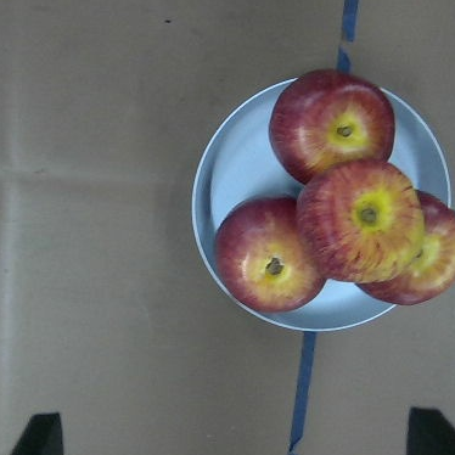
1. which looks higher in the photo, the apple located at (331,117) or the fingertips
the apple located at (331,117)
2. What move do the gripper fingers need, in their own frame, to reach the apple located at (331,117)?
71 mm right, 101 mm up, 191 mm forward
